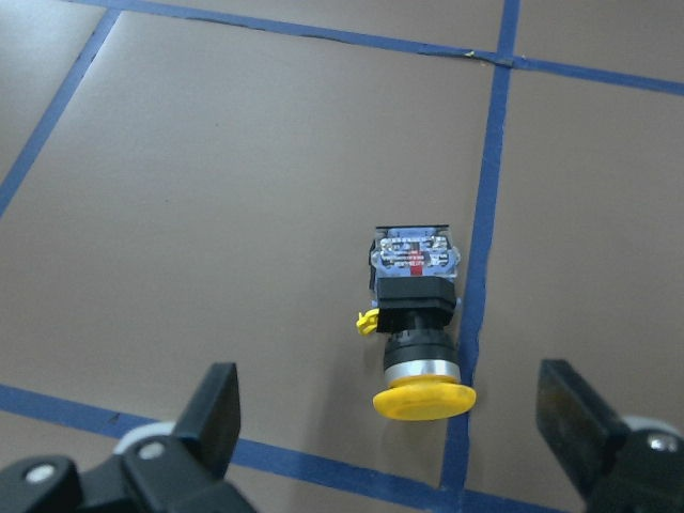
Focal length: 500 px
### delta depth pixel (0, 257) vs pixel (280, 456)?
3.8 cm

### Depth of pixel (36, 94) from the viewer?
28.4 cm

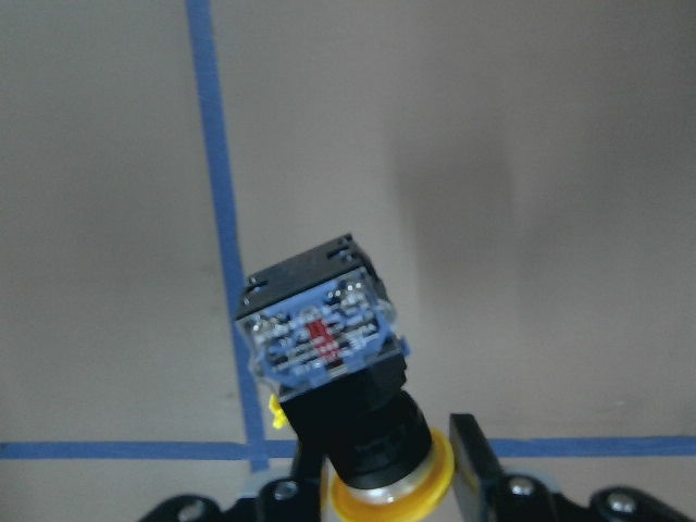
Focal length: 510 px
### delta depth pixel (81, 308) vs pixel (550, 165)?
3.7 cm

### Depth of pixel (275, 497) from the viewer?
11.0 cm

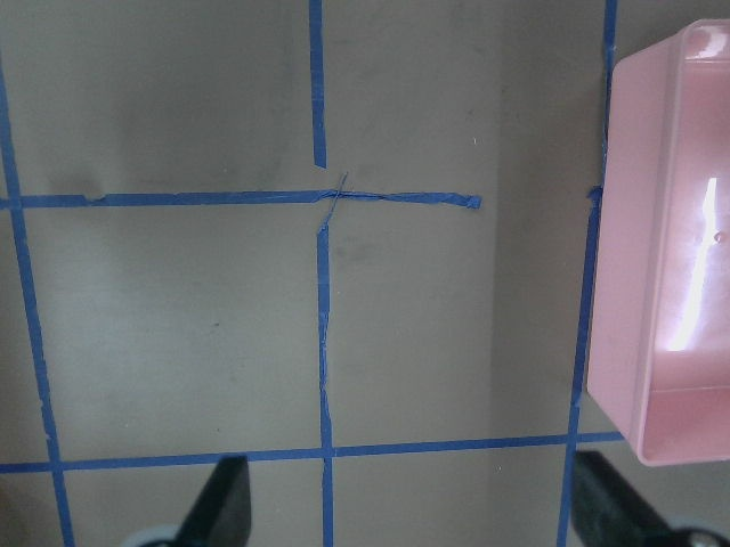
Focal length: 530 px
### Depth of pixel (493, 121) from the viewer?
43.7 cm

